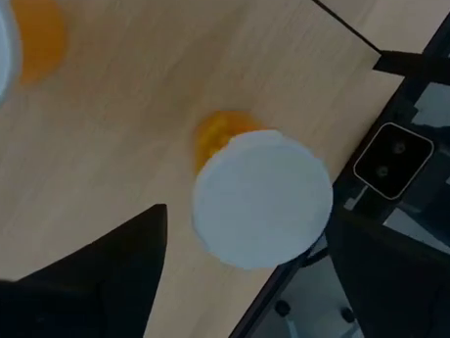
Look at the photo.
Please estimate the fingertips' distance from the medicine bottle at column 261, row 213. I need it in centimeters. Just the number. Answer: 1.5
